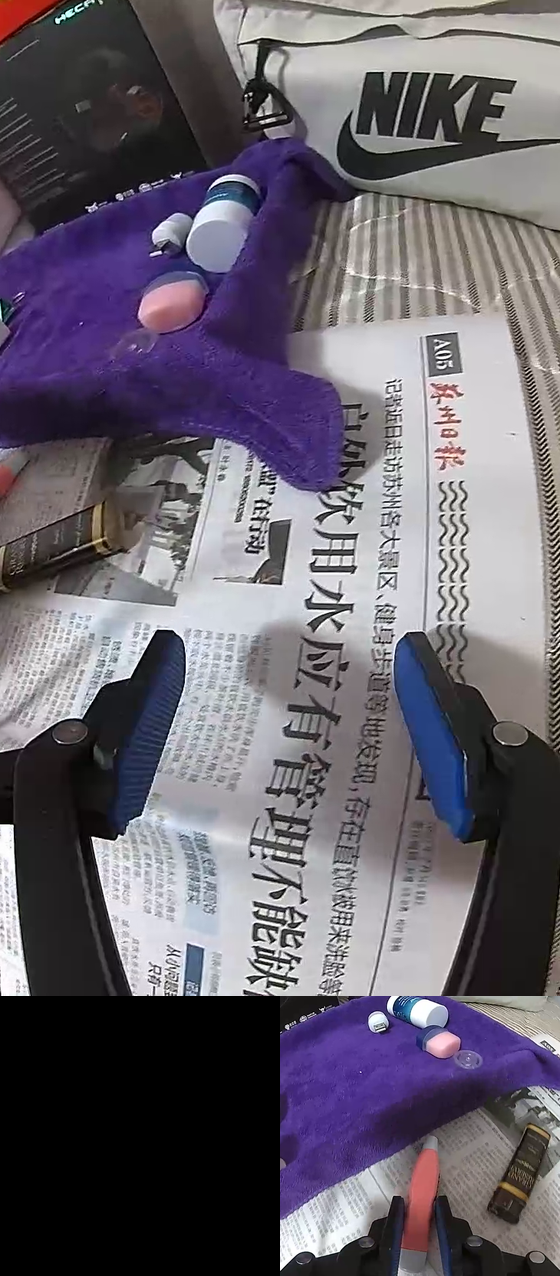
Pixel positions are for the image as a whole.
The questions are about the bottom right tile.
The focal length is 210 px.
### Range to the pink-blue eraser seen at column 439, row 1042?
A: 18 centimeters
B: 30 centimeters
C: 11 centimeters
A: 18 centimeters

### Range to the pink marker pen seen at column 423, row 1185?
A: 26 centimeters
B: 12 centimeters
B: 12 centimeters

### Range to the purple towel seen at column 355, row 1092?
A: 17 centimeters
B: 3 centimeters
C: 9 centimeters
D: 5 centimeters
A: 17 centimeters

